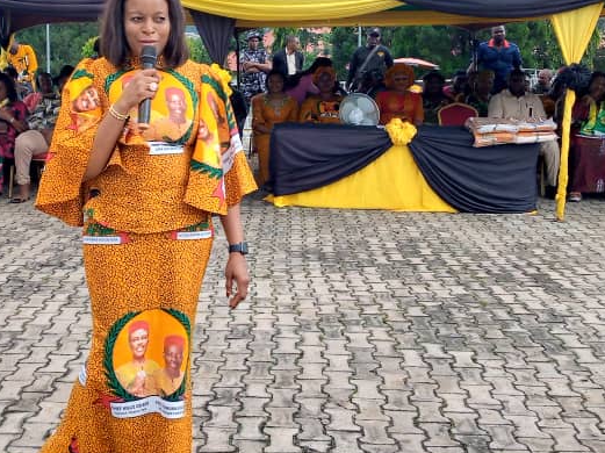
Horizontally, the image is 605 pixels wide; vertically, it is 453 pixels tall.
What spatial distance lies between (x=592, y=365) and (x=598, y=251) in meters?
2.84

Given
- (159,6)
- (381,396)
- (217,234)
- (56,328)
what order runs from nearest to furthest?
(159,6) < (381,396) < (56,328) < (217,234)

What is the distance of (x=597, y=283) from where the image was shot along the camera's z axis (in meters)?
6.12

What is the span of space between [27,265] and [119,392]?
12.1 feet

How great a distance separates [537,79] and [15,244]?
11556 mm

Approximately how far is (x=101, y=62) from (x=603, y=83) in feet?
26.3

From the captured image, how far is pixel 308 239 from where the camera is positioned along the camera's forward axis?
7.16m

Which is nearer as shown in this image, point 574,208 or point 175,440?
point 175,440

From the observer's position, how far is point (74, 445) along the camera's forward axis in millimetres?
2825

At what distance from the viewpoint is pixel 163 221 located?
2.54 metres

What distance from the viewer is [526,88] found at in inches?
381

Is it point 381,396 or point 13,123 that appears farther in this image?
point 13,123

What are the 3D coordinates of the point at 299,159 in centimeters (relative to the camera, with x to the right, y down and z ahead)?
(-4, -66, 847)

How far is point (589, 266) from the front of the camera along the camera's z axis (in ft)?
21.7

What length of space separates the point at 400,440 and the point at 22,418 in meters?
1.52

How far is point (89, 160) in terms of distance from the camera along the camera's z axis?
2.44 metres

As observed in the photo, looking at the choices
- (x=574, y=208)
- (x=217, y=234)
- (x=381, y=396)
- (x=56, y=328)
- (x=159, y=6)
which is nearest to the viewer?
(x=159, y=6)

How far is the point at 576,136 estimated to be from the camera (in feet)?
31.5

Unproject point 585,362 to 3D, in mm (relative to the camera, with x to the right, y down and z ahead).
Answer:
(1387, 664, 4539)

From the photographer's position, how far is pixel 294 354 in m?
4.43

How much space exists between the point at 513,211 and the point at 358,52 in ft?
16.4

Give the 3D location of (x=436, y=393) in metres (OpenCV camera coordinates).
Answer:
(0.59, 0.74, 4.03)
